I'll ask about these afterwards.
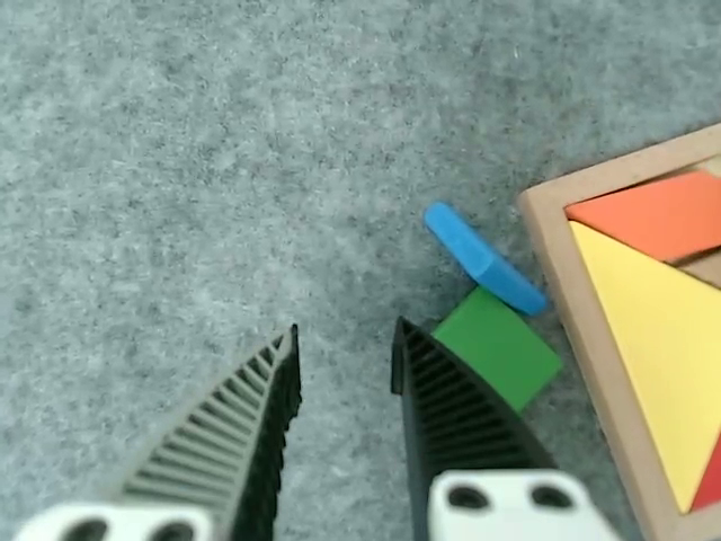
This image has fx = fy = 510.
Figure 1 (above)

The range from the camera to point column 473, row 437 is 3.6 inches.
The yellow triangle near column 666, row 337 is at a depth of 6.3 inches.
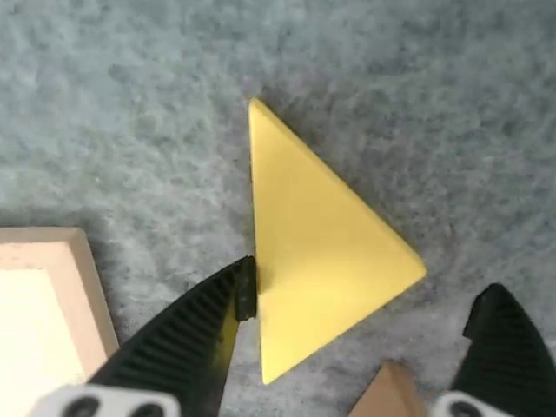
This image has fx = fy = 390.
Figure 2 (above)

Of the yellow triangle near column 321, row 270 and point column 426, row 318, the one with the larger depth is point column 426, row 318.
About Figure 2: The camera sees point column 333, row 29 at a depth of 3.7 inches.
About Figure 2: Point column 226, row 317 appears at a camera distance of 3.9 inches.
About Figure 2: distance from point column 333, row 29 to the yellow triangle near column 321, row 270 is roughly 2.5 inches
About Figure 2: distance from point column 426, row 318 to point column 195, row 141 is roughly 3.7 inches
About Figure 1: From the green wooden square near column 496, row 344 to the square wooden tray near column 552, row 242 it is 1.5 inches.
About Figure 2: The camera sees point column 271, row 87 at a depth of 4.0 inches.
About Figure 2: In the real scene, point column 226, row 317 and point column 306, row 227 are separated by 1.2 inches, point to point.
